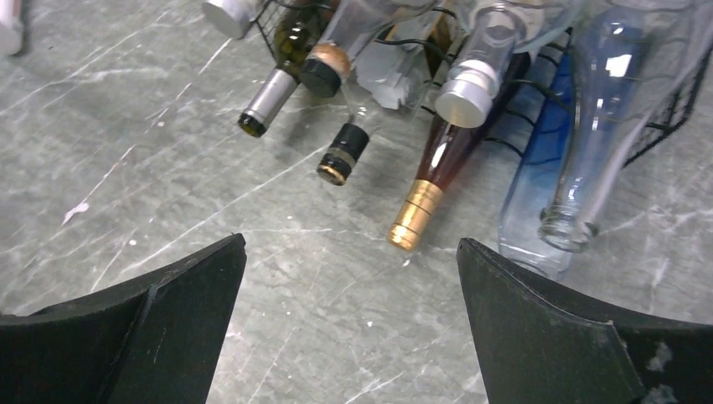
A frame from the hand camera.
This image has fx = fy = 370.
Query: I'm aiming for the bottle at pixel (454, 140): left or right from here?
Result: Right
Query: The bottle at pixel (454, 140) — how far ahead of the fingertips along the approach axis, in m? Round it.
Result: 0.18 metres
